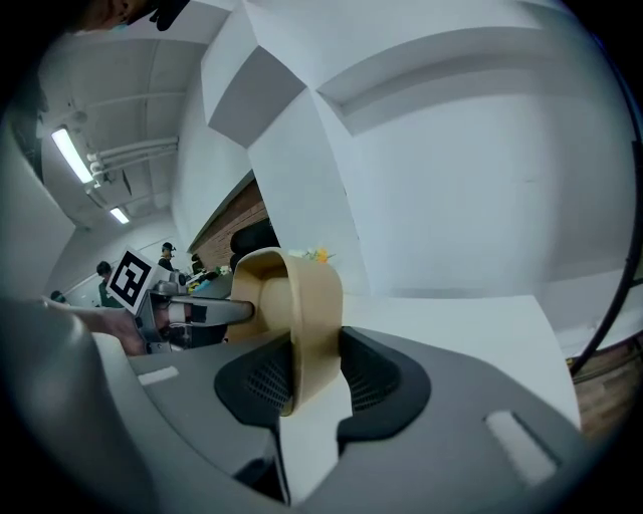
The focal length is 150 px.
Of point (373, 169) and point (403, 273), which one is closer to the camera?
point (373, 169)

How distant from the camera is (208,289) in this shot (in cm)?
136.1

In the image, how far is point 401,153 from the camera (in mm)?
418

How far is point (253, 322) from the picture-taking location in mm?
168

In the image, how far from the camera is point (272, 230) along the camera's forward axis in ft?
2.77

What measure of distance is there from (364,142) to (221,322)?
0.64 metres

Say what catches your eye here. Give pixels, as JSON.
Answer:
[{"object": "wall", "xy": [462, 191]}]

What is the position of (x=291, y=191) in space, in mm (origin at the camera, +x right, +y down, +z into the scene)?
(-115, -226, 520)

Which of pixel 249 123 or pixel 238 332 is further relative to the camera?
pixel 249 123

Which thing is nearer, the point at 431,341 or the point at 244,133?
the point at 431,341

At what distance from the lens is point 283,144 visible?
0.46 meters

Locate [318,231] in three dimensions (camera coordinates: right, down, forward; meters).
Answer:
(-0.016, -0.077, 0.523)

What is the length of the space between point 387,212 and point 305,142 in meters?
0.37

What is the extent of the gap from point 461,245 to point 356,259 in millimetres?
385

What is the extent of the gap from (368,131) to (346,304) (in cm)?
62.2

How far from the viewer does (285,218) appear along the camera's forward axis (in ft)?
1.96

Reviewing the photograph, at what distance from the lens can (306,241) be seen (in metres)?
0.58

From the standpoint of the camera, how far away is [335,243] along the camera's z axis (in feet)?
1.65
